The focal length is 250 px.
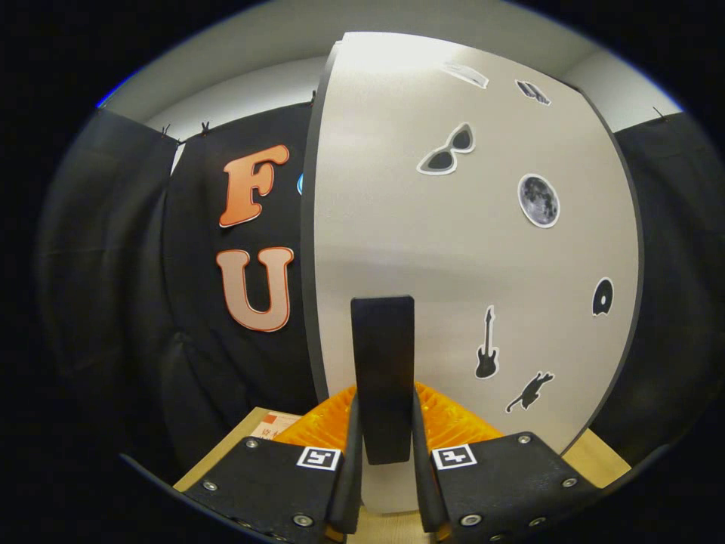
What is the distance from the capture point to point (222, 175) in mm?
758

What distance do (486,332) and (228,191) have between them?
0.92 metres

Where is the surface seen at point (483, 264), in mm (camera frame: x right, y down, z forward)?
(78, -6, 147)

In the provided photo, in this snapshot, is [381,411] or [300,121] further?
[300,121]

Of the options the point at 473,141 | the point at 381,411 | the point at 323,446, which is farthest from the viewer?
the point at 473,141

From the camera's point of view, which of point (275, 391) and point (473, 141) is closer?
point (473, 141)

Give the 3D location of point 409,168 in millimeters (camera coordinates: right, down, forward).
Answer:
(29, -77, 145)

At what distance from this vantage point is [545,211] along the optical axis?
0.14m

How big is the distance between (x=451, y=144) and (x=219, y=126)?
3.708 feet

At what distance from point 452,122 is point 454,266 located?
0.12 metres

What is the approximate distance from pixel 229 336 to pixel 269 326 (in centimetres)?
18.7

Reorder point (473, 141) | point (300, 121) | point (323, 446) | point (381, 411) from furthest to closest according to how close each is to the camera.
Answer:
point (300, 121), point (473, 141), point (381, 411), point (323, 446)

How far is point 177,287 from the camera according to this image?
2.531 ft

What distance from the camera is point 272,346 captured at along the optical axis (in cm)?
75.8

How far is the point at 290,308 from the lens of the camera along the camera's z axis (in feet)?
2.42

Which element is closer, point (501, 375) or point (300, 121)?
point (501, 375)

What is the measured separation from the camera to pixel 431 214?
147 millimetres

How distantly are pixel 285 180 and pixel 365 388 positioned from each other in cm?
77.8

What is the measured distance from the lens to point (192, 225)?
30.29 inches

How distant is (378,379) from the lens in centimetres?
11.5

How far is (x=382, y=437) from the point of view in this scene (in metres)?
0.11

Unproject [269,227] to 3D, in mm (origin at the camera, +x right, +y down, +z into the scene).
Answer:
(-296, -164, 739)

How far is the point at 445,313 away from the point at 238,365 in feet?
2.93
